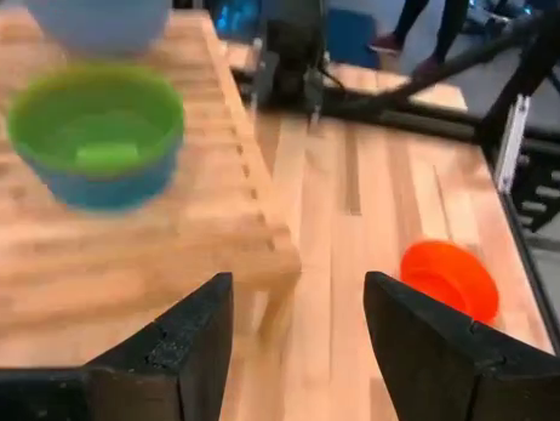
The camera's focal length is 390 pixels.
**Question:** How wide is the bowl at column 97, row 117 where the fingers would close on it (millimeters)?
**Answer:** 111mm

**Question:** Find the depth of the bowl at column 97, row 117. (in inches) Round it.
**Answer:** 13in

